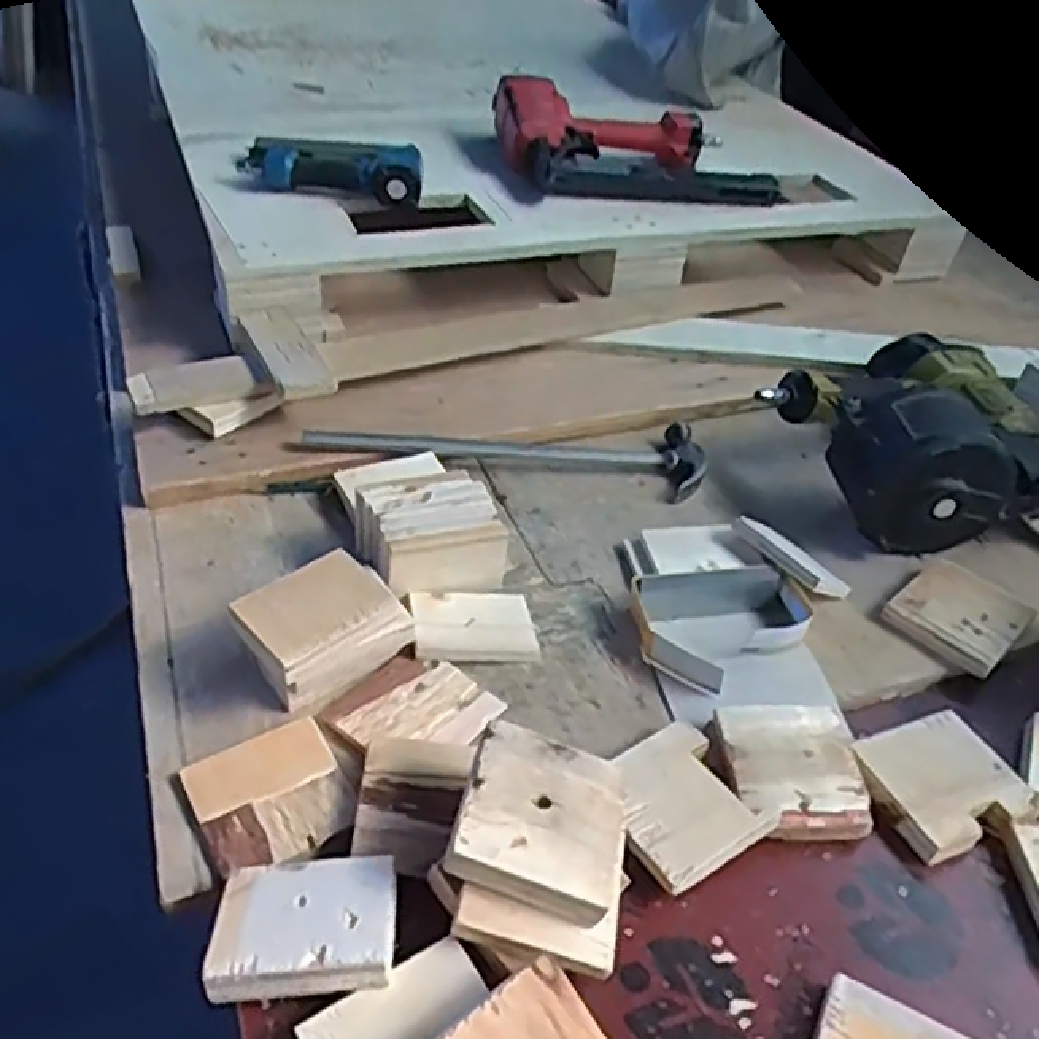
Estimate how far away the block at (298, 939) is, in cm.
48.8
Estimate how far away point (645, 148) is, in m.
1.098
